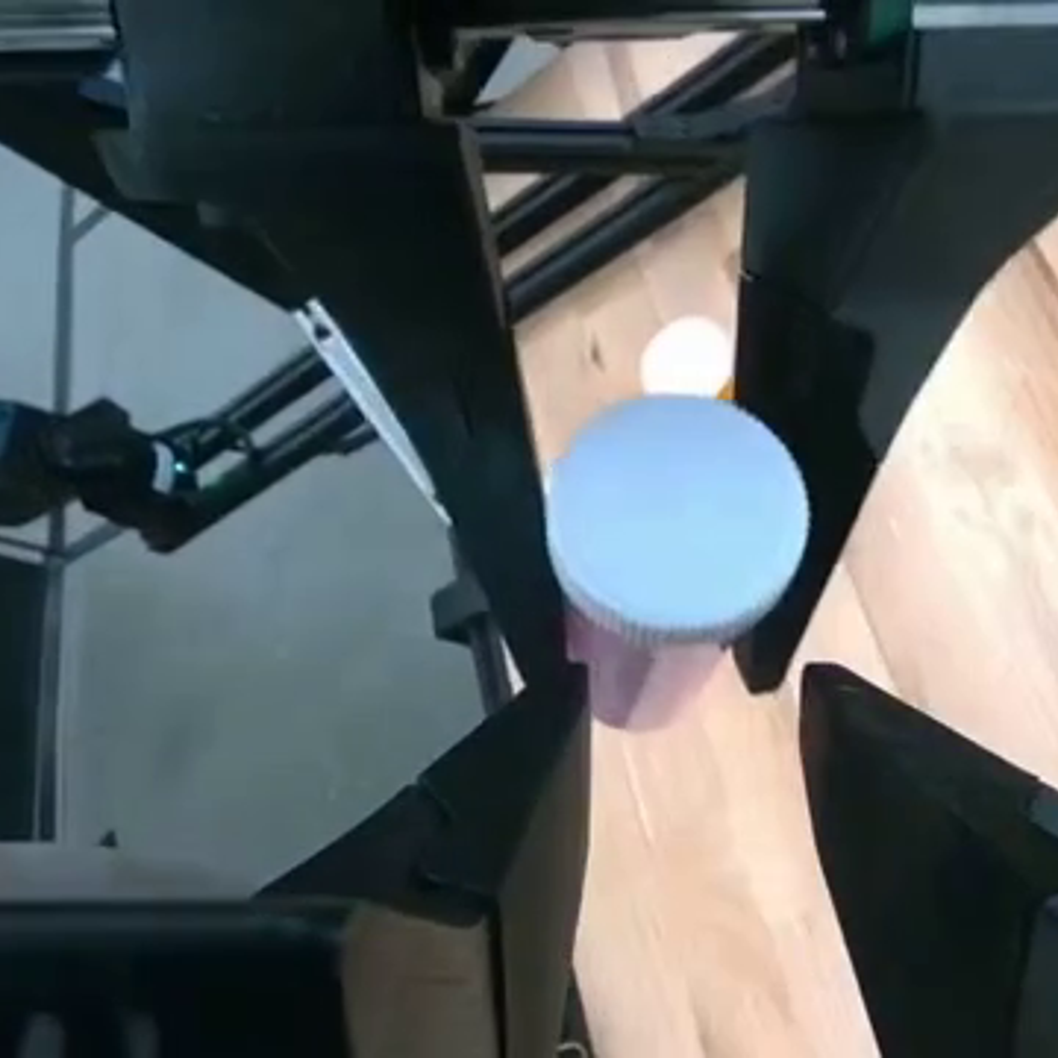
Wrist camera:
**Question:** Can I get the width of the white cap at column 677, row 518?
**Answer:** Roughly 1.0 inches.

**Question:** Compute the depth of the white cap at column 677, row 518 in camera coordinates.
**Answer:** Depth: 3.7 inches.

